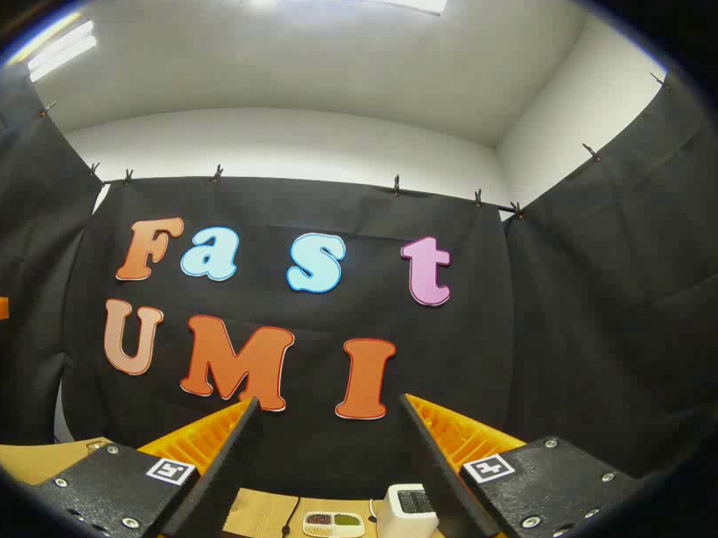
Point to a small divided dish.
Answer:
[333,525]

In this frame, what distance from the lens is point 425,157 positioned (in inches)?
68.78

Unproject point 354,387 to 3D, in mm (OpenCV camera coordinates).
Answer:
(-6, 382, 740)

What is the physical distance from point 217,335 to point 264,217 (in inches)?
18.01

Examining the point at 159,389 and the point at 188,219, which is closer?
the point at 159,389

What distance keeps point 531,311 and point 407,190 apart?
0.68 metres

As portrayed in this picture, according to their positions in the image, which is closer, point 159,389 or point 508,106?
point 159,389

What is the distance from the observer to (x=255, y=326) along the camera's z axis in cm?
74.3

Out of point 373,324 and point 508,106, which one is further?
point 508,106

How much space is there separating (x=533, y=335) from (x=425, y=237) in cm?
55.0

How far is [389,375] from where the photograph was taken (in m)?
0.77

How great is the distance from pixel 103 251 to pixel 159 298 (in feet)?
1.25

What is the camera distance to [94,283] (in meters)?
0.69

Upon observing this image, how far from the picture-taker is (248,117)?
160.6cm

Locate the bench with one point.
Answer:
(27,460)

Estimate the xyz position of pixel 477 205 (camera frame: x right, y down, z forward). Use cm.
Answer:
(48.8, -29.1, 105.4)

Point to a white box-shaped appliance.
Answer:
(405, 513)

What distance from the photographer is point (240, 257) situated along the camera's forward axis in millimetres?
814

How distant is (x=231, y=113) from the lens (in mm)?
1597

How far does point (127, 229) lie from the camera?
795 mm
